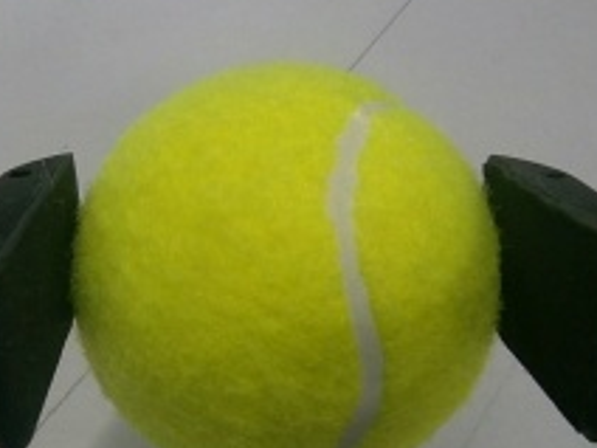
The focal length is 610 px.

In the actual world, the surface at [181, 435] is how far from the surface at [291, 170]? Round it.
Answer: 0.04 m
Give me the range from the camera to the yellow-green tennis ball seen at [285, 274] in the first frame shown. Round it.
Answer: 0.08 m
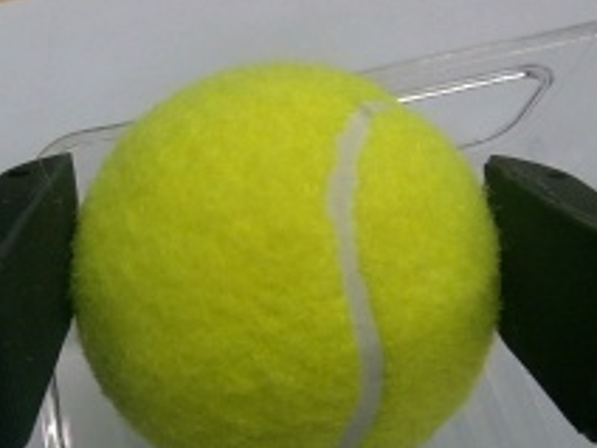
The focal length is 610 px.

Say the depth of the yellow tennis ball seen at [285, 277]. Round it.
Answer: 0.08 m
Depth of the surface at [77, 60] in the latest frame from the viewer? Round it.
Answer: 0.23 m
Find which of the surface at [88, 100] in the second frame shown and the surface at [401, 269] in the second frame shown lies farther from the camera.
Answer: the surface at [88, 100] in the second frame shown
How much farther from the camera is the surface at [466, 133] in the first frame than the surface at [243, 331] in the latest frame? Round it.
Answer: 0.12 m
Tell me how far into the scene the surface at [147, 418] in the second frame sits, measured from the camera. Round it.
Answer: 0.09 m
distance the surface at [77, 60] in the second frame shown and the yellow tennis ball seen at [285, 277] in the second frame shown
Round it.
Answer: 0.18 m
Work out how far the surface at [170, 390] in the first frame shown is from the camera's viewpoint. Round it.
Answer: 0.09 m
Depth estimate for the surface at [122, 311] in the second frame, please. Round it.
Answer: 0.09 m
